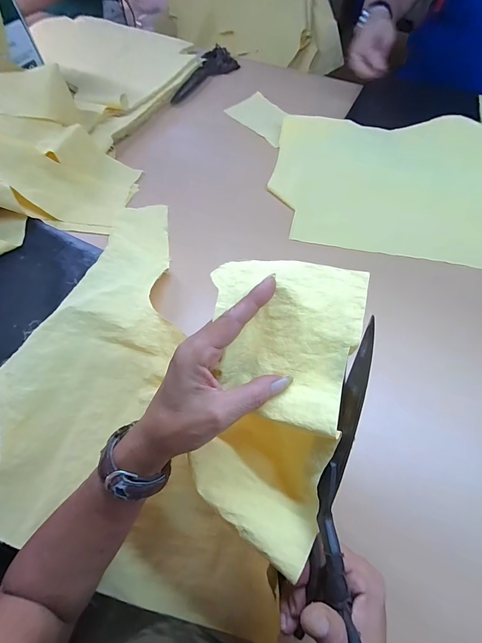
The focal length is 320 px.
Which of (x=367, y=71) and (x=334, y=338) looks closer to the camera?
(x=334, y=338)

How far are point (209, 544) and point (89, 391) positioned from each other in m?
0.22

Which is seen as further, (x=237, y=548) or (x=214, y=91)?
(x=214, y=91)

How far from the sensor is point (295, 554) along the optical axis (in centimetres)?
21.9

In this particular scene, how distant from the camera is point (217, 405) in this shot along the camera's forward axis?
19.9 centimetres

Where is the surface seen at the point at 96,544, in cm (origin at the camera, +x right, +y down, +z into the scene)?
(-10.6, 16.5, 23.5)

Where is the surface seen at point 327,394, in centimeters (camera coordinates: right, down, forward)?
(5.9, 5.0, 21.7)

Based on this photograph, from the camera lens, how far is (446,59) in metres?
0.66

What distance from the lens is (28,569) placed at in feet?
0.76

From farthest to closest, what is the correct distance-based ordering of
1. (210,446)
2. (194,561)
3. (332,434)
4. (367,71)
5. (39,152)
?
(367,71)
(39,152)
(194,561)
(210,446)
(332,434)

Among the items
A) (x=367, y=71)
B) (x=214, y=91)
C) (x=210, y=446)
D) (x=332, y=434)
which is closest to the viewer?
(x=332, y=434)

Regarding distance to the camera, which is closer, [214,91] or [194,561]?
[194,561]

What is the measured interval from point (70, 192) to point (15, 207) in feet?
0.27

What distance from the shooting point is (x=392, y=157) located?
54.1cm

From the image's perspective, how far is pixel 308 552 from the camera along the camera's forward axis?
22.1 cm

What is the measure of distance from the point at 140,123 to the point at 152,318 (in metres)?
0.46

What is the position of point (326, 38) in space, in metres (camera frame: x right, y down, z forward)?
(0.249, -0.823, 0.926)

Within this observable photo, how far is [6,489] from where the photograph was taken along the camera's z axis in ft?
1.09

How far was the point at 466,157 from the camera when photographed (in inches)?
19.57

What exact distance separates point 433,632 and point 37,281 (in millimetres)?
668

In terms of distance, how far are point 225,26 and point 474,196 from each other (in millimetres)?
1017

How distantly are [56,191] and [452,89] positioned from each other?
31.87 inches

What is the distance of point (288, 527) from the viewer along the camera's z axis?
0.23 metres
